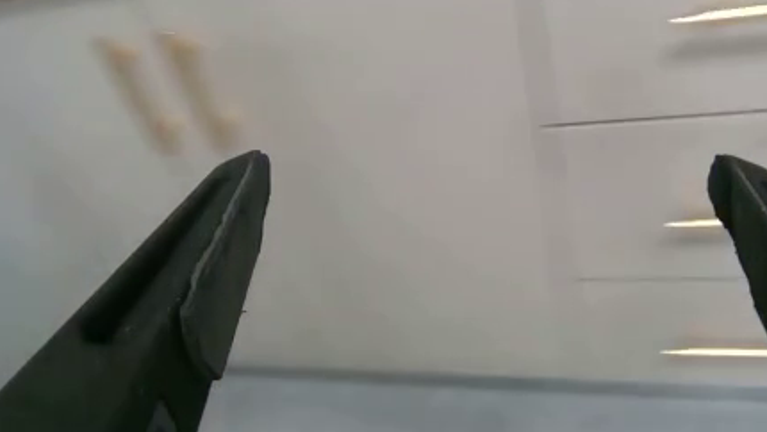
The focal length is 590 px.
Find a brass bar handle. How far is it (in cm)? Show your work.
Pixel: (122, 58)
Endpoints: (106, 37), (177, 153)
Span in the image = sqrt((177 - 106)**2 + (153 - 37)**2) = 136 px
Physical span ~ 15.4 cm
Distance = focal length * physical span / span in the image = 590 * 15.4 / 136 = 66.8 cm
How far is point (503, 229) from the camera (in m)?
0.72
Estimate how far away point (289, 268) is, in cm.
83.9
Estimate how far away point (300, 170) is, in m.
0.71
